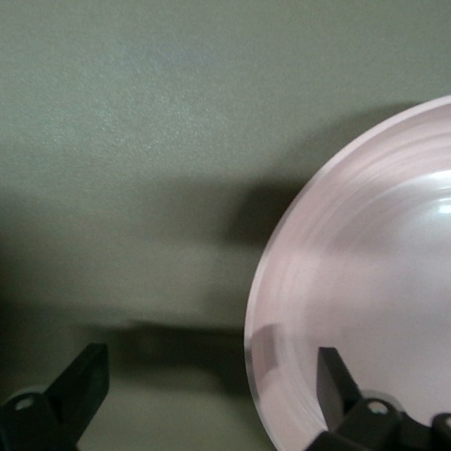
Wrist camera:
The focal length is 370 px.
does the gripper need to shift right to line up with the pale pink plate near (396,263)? Yes.
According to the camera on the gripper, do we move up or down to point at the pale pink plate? Up.
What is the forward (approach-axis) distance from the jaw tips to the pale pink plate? Around 0.2 inches.
